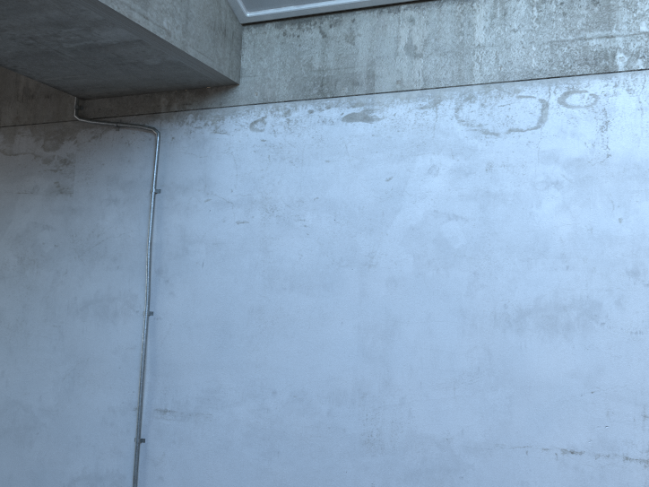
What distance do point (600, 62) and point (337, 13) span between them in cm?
140

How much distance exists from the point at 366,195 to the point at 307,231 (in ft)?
1.23

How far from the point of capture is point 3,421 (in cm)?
485

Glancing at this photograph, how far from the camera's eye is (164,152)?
4602 millimetres

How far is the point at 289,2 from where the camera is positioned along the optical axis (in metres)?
4.28

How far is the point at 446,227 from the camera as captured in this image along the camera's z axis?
3.88 meters

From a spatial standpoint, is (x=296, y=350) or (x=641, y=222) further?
(x=296, y=350)

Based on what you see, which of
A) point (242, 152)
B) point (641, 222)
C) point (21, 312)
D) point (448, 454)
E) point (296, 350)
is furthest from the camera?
point (21, 312)

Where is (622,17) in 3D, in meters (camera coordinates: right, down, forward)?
(1.39, -1.05, 3.66)

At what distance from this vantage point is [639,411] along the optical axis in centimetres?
345

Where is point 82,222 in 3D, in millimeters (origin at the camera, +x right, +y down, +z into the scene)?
(-1452, -124, 4783)

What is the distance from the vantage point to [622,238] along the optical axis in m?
3.55

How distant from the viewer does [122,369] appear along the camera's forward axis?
4546 mm

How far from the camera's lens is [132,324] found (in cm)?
455

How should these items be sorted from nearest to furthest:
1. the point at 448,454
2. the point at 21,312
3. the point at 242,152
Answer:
the point at 448,454, the point at 242,152, the point at 21,312

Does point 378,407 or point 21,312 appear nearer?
point 378,407

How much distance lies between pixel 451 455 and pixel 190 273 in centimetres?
172

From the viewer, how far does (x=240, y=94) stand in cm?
444

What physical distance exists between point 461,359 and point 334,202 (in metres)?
1.03

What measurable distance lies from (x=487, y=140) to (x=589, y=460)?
60.8 inches

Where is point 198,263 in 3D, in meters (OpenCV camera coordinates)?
(-0.70, 0.11, 4.42)

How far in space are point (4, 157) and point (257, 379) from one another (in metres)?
2.29

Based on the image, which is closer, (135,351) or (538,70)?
(538,70)
